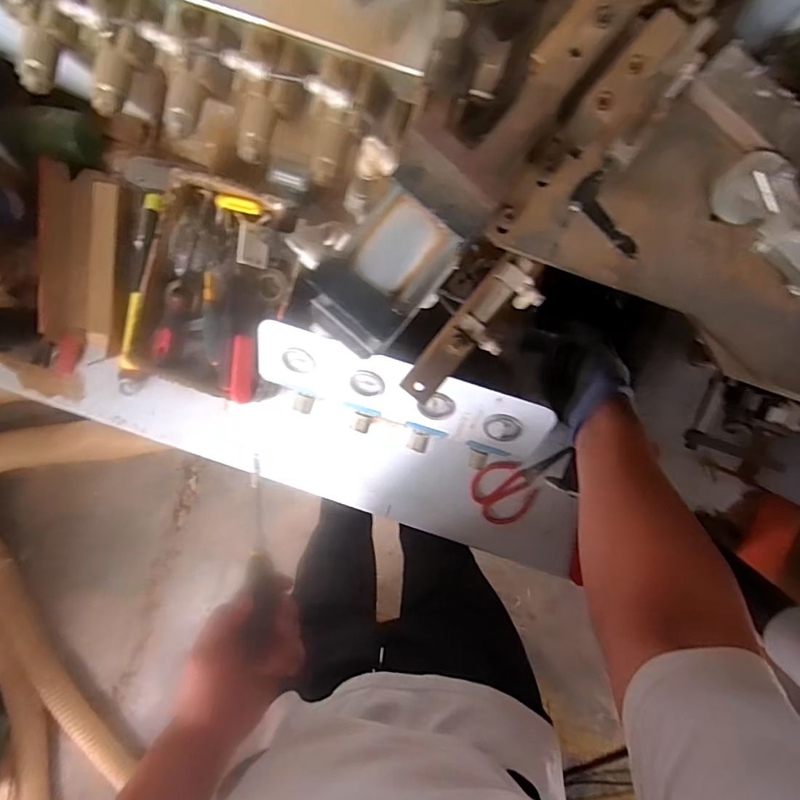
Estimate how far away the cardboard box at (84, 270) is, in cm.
73.6
